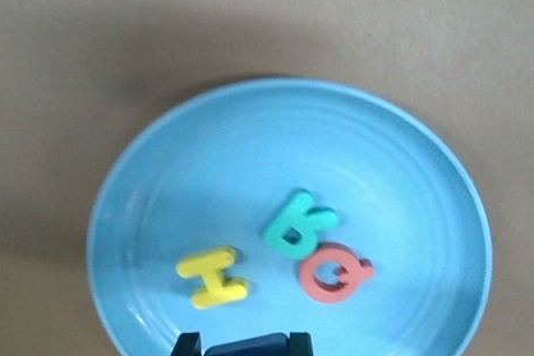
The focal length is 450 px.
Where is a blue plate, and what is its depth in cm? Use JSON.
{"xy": [204, 179], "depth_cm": 22.3}
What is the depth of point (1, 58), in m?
0.21
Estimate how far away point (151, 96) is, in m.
0.22
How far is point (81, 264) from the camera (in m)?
0.25
